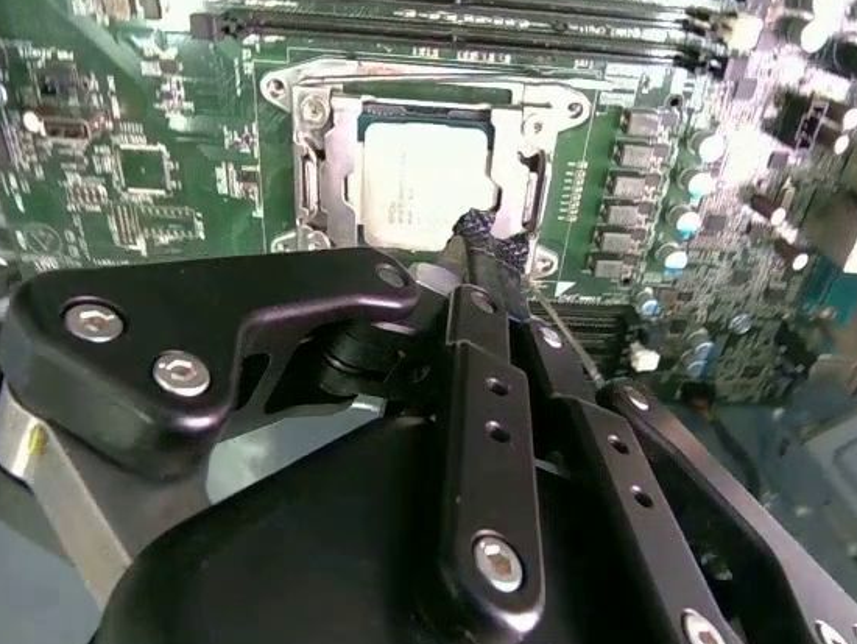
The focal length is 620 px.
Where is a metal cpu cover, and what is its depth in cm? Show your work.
Location: (390, 169)
Opposite edges: (415, 251), (428, 67)
Span in pixels = sqrt((428 - 415)**2 + (251 - 67)**2) = 184 px
Actual span ~ 5.9 cm
Distance from the camera = focal length * actual span / span in pixels = 620 * 5.9 / 184 = 19.9 cm
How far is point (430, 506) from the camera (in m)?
0.070
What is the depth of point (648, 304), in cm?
22.7
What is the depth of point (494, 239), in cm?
15.9
